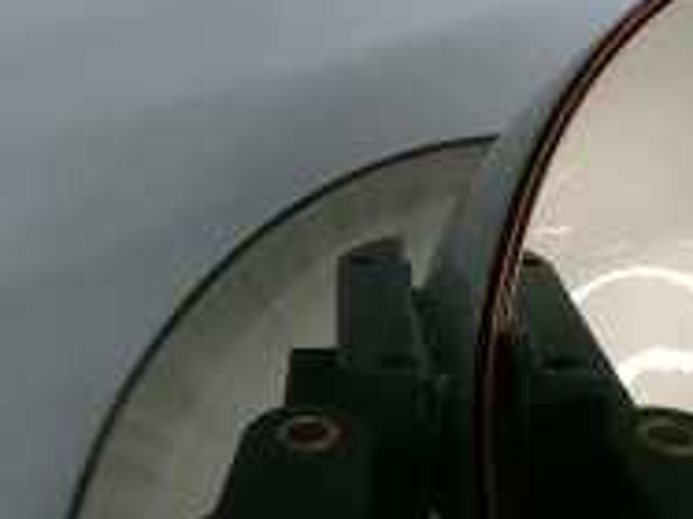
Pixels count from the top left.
Question: Quick one: depth of pixel (524, 272), in metres? No need to be exact. Reply in plain English.
Answer: About 0.10 m.

Question: Say the depth of pixel (613, 417). Answer in metres. No need to be exact. Reply in plain English.
Answer: The depth is 0.07 m.

Question: What's the camera's distance to pixel (576, 150), in metres? No need to be exact. Reply in plain English.
Answer: Approximately 0.14 m.

Question: Which lies at a shorter distance from the camera: pixel (624, 494) or pixel (591, 291)? Reply in plain English.
Answer: I'd say pixel (624, 494).

Question: How far is pixel (250, 302) from me, looking through this camera, in metres? No need to be exact. Reply in plain English.
Answer: Maybe 0.16 m.

Question: distance camera pixel (620, 150)
Answer in metres. No need to be exact. Reply in plain English.
Answer: Depth: 0.14 m.

